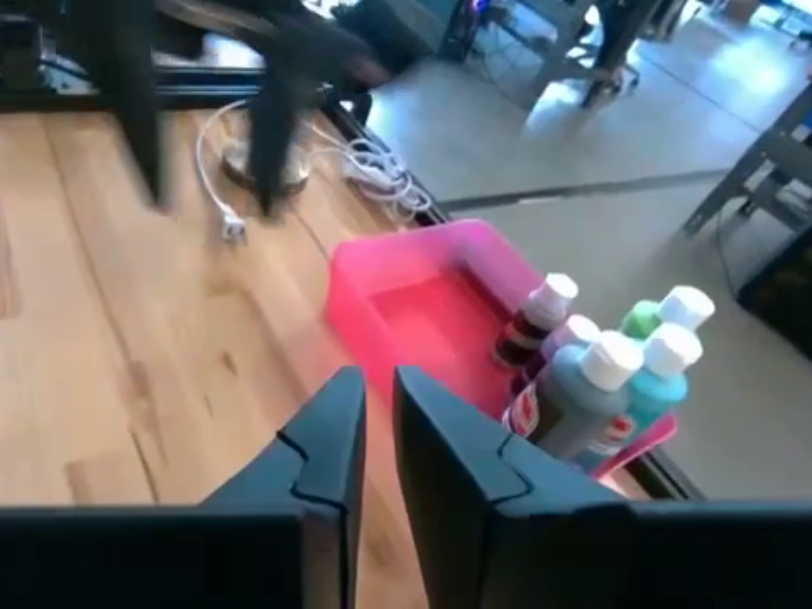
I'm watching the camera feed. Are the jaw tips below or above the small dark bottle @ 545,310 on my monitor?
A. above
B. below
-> B.
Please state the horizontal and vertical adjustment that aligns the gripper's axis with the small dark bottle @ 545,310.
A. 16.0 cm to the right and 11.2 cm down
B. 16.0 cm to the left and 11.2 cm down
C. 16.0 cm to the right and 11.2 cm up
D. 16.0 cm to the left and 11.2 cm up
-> A.
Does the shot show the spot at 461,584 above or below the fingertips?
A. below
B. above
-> A.
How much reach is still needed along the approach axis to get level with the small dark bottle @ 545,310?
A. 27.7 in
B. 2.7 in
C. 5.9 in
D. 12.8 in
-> D.
